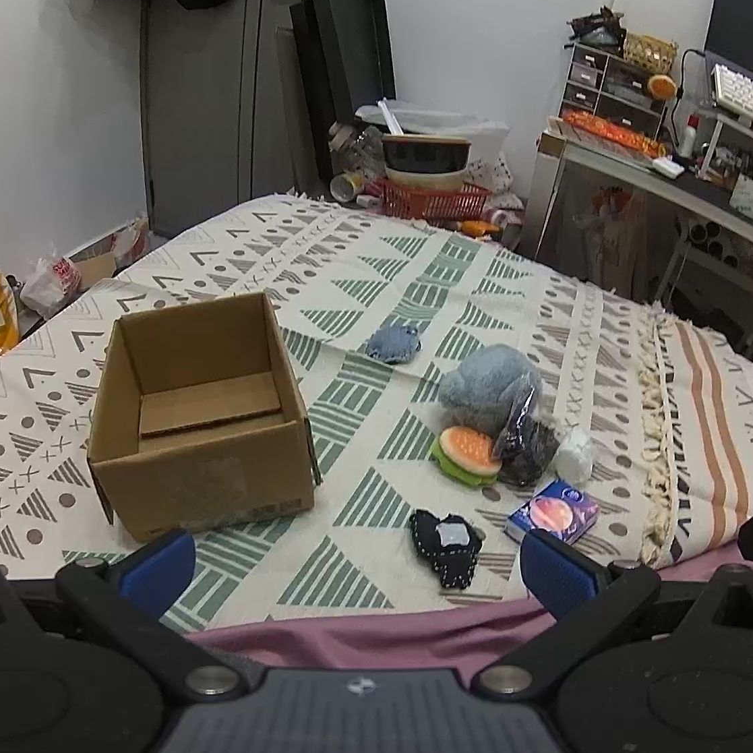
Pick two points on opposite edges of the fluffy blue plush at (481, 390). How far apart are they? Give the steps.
True size ≈ 8.4 cm
Edges: (457, 422), (514, 349)
Size in the image = √((514 − 457)² + (422 − 349)²) = 93 px
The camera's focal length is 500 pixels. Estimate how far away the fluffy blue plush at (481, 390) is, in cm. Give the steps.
Depth = focal length × true size / size in the image = 500 × 8.4 / 93 = 45.2 cm
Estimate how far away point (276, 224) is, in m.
0.774
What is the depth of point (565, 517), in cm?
37.9
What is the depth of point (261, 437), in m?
0.316
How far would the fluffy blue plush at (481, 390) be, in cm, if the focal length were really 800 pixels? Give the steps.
Depth = focal length × true size / size in the image = 800 × 8.4 / 93 = 72.3 cm
